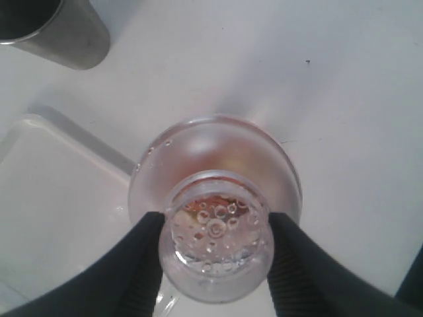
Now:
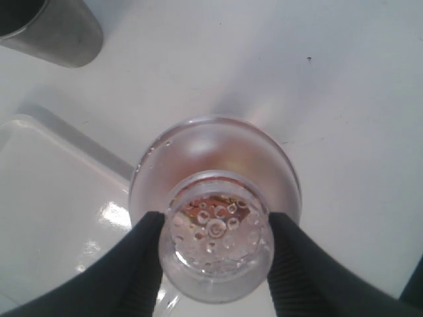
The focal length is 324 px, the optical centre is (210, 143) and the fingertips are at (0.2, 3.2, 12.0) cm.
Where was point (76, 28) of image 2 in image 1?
[85, 31]
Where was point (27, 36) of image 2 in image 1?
[40, 39]
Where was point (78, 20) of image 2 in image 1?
[88, 23]
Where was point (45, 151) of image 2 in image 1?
[54, 150]
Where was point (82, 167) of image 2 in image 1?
[89, 165]
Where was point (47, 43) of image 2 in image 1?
[58, 46]
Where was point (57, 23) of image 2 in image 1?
[68, 27]
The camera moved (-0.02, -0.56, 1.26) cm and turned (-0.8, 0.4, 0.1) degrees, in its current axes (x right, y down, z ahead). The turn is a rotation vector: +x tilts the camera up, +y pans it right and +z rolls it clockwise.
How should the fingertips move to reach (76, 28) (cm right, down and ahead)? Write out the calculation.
Match in image 1: (85, 31)
Lens distortion: small
Corrected for the turn = (85, 31) rotated by (0.8, -0.4, -0.1) degrees = (82, 26)
Shift in x = 82 - 76 = 6 px, too small to triangulate
Depth by eye ≈ 26.4 cm
Right of the camera = (x - centre x) * depth / focal length = (76 - 210) * 26.4 / 324 = -10.9 cm
Down from the camera = (y - centre y) * depth / focal length = (28 - 143) * 26.4 / 324 = -9.4 cm
From the fingertips = (right, down, depth) - fingertips = (-10.9, -9.4, 26.4) - (0.2, 3.2, 12.0) = (-11.1, -12.6, 14.4) cm
Would the fingertips close on that exact spot? no
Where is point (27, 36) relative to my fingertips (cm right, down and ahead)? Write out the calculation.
Match in image 1: (40, 39)
Lens distortion: small
Corrected for the turn = (40, 39) rotated by (0.8, -0.4, -0.1) degrees = (36, 34)
Shift in x = 36 - 27 = 9 px, too small to triangulate
Depth by eye ≈ 22.2 cm
Right of the camera ≈ -12.4 cm
Down from the camera ≈ -7.2 cm
From the fingertips = (right, down, depth) - fingertips = (-12.4, -7.2, 22.2) - (0.2, 3.2, 12.0) = (-12.6, -10.4, 10.2) cm
Would the fingertips close on that exact spot? no
